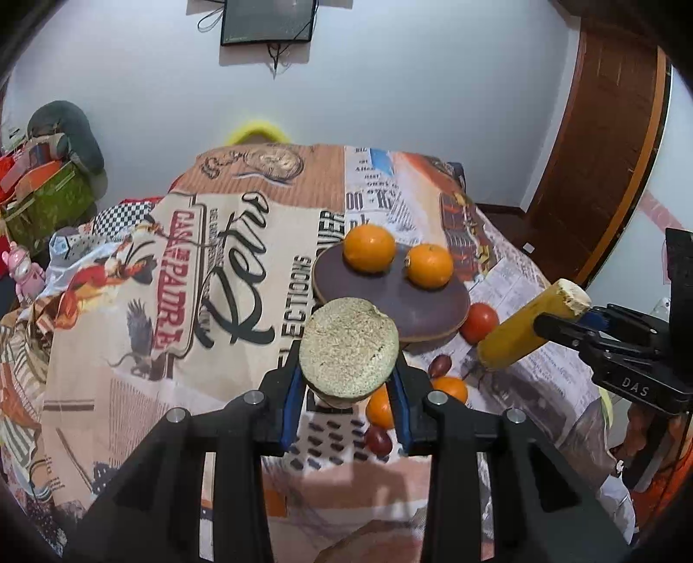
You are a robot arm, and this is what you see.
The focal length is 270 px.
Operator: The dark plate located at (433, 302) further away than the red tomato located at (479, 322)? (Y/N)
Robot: Y
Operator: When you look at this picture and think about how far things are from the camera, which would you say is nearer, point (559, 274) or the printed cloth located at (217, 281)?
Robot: printed cloth located at (217, 281)
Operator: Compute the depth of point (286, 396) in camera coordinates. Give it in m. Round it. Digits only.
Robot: 0.08
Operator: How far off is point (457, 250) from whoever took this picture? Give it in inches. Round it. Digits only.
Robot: 16
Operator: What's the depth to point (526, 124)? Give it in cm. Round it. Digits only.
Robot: 135
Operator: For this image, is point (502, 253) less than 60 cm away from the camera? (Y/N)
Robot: Y
